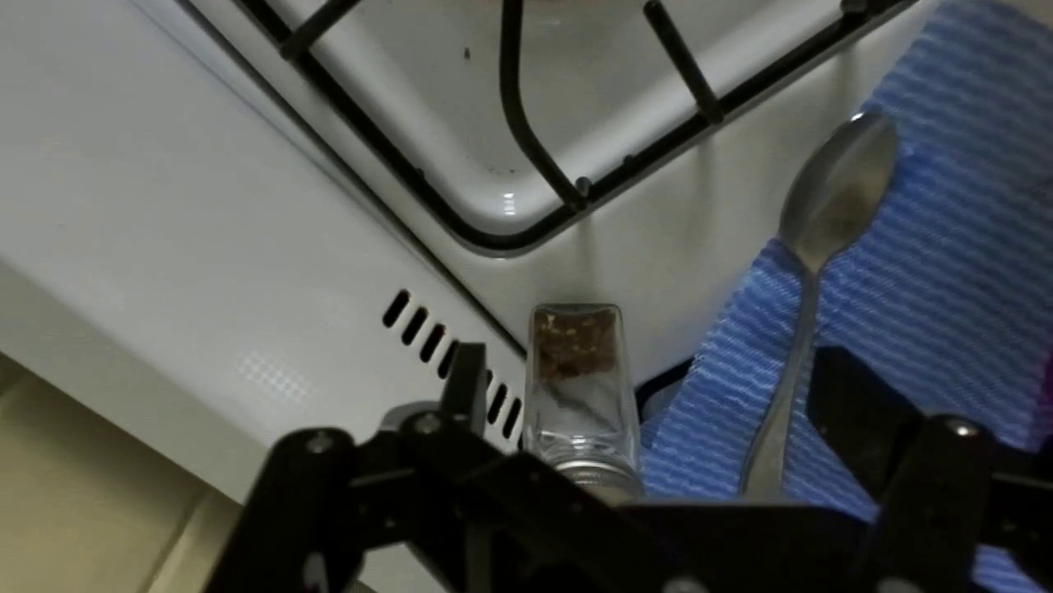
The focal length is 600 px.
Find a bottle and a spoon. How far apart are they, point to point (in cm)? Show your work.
Bottle: at (576, 387), depth ≈ 23.5 cm
Spoon: at (839, 198), depth ≈ 23.6 cm
Gap across the image ≈ 12.7 cm
Depth gap = 23.6 - 23.5 = 0.1 cm
Distance = √(gap across the image² + depth gap²) = √(12.7² + 0.1²) = 12.7 cm
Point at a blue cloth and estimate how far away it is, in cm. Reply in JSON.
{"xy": [962, 248], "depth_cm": 23.8}
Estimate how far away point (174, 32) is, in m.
0.215
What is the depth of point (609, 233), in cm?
26.1
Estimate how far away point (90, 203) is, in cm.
17.3
